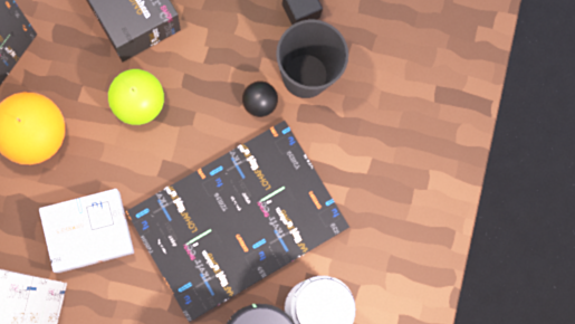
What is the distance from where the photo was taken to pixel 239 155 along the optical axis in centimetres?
99.0

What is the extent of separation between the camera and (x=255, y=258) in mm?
970

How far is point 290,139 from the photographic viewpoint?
0.998 meters

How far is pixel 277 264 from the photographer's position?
38.23 inches

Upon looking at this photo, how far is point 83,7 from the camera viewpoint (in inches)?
40.11

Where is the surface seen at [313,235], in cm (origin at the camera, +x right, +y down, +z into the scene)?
(3.0, 8.5, 98.0)

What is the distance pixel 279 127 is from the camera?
3.280ft

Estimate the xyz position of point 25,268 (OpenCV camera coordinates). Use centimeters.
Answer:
(-30.5, 12.4, 95.8)

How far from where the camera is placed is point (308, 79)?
1.018m

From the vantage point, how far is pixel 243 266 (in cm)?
96.8

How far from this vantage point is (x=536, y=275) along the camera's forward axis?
1856 mm
